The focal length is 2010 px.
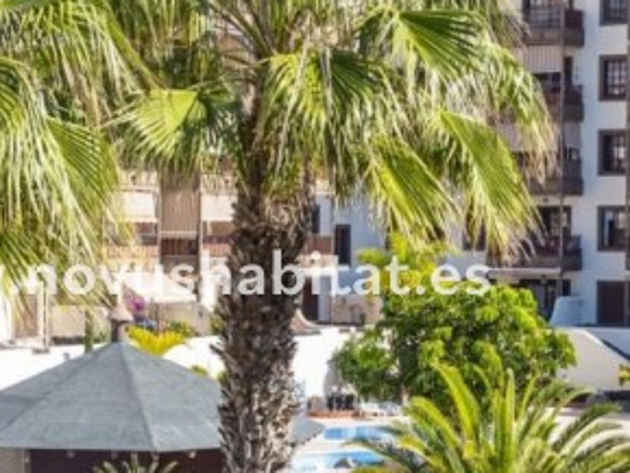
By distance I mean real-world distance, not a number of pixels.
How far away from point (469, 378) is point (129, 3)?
25.1 metres

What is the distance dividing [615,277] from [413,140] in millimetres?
54949

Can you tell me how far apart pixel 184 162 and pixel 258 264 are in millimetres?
1443

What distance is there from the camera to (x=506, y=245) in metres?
13.8

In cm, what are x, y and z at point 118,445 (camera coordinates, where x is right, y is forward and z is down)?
(-318, 3242, 340)

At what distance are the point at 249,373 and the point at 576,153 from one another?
54.8 metres

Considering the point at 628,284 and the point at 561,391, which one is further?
the point at 628,284

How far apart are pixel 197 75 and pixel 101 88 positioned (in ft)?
9.72

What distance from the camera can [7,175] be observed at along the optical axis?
10174 mm

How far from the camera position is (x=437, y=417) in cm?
1809

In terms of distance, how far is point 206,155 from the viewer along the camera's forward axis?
1417 cm

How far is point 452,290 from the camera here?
39867 millimetres

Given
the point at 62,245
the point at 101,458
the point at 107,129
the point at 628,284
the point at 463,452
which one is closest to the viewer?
the point at 62,245

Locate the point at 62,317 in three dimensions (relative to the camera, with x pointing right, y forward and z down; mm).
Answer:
(-7868, 62094, 2510)

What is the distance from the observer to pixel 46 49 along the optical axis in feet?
36.6

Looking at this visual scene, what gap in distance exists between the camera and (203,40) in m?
14.9

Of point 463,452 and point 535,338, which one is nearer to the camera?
point 463,452

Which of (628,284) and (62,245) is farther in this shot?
(628,284)

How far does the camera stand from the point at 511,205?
14225 mm

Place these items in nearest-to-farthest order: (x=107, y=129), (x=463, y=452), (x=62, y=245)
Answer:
1. (x=62, y=245)
2. (x=107, y=129)
3. (x=463, y=452)

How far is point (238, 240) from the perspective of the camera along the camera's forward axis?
15140mm

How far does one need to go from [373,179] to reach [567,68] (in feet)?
184

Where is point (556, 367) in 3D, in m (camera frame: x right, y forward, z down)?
(4.86, 40.74, 2.64)
